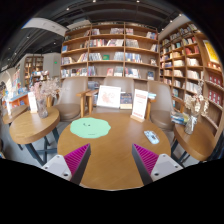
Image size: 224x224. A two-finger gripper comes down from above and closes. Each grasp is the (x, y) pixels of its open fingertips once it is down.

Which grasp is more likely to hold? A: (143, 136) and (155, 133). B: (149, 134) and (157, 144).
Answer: A

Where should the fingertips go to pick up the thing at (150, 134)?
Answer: [[145, 138], [158, 137]]

